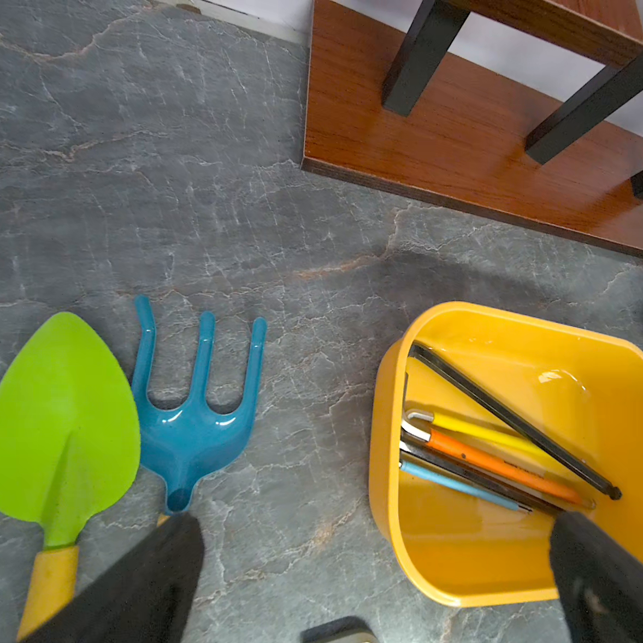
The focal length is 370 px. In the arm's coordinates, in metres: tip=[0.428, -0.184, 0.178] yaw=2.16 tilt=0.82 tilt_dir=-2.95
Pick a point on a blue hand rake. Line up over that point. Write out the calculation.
Blue hand rake: at (196, 440)
Going straight down, the gripper lands at: (274, 473)
Gap right in the picture ≈ -0.047 m
Gap up in the picture ≈ 0.019 m
Picture right, in the arm's axes = (cos(yaw), sin(yaw)) = (cos(2.16), sin(2.16)) = (-0.556, 0.831)
Picture up, in the arm's axes = (-sin(yaw), cos(yaw)) = (-0.831, -0.556)
Move = gap right × picture right + gap up × picture up = -0.047 × (-0.556, 0.831) + 0.019 × (-0.831, -0.556) = (0.010, -0.050) m
Target = tip + move = (0.428, -0.184) + (0.010, -0.050) = (0.438, -0.234) m
Distance to move = √(0.010² + (-0.050)²) = 0.051 m
Already lined up (within 0.02 m)? 0.051 ≥ 0.02, so no
